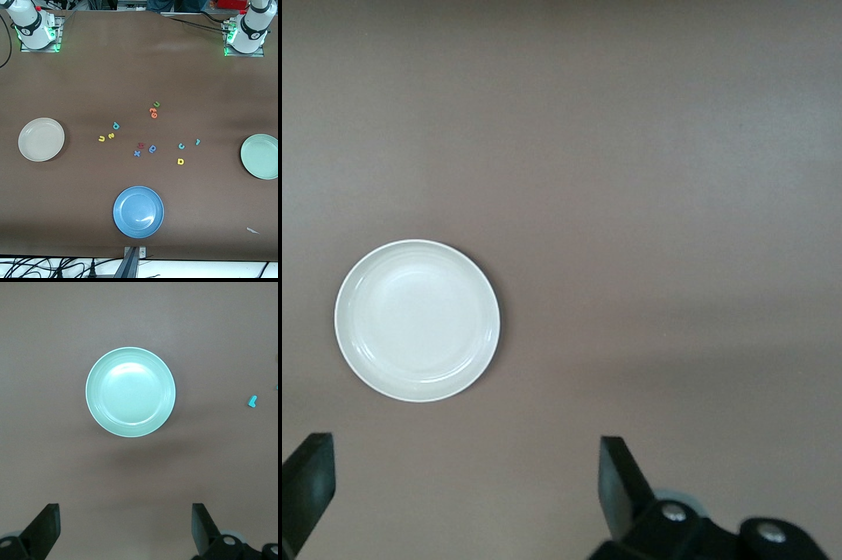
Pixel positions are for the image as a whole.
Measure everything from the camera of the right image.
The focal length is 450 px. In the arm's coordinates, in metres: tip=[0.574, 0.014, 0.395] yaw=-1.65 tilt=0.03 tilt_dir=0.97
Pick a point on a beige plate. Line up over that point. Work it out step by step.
Beige plate: at (417, 321)
Spot straight below the gripper: (496, 300)
Offset right in the image ≈ -0.098 m
Offset up in the image ≈ -0.028 m
Image right, in the arm's axes = (cos(yaw), sin(yaw)) = (cos(-1.65), sin(-1.65)) = (-0.079, -0.997)
Image up, in the arm's axes = (-sin(yaw), cos(yaw)) = (0.997, -0.079)
Move = offset right × image right + offset up × image up = -0.098 × (-0.079, -0.997) + (-0.028) × (0.997, -0.079) = (-0.020, 0.100) m
Goal = tip + move = (0.574, 0.014) + (-0.020, 0.100) = (0.554, 0.114) m
Distance to move = √((-0.020)² + 0.100²) = 0.102 m
Lined up before the move (within 0.02 m)? 0.102 ≥ 0.02, so no
